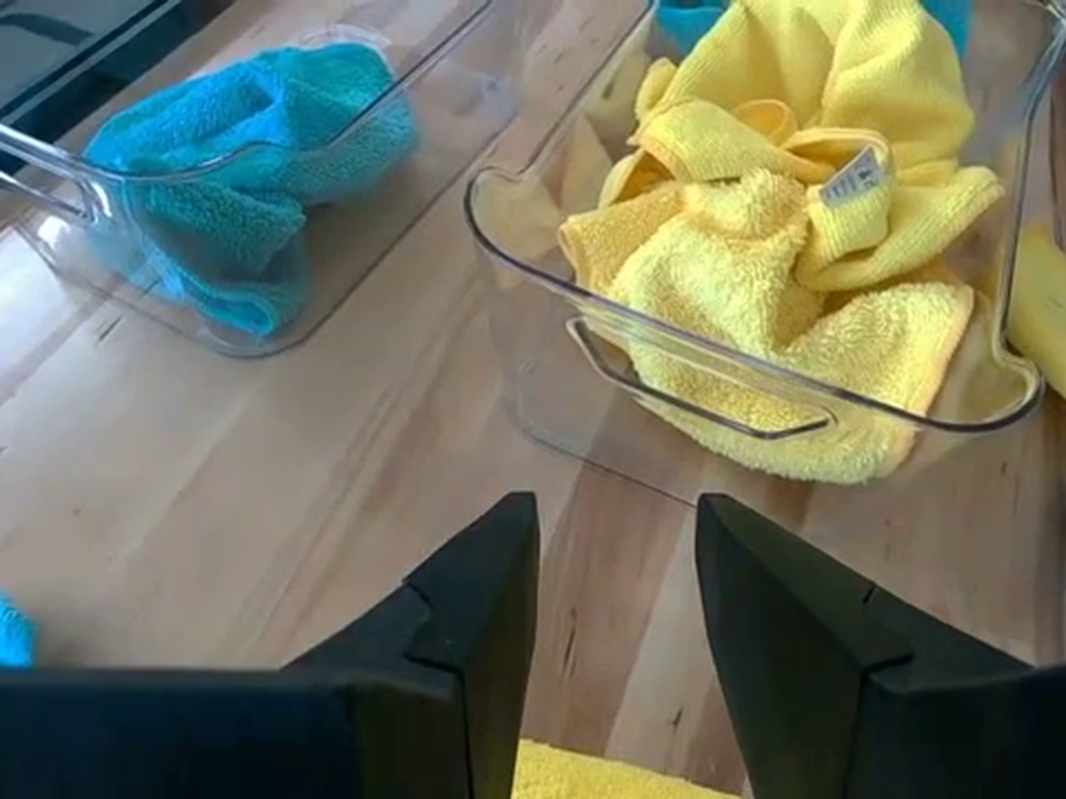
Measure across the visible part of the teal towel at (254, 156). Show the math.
True size: about 9.7 cm
Edges: (222, 70), (306, 295)
Size in pixels = sqrt((306 - 222)^2 + (295 - 70)^2) = 240 px
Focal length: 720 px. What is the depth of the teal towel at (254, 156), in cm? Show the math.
Distance from the camera = focal length * true size / size in pixels = 720 * 9.7 / 240 = 29.1 cm
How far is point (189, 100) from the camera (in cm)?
29.1
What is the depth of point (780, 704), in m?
0.07
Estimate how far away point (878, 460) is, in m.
0.20
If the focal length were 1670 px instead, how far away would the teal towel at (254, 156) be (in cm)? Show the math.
Distance from the camera = focal length * true size / size in pixels = 1670 * 9.7 / 240 = 67.5 cm
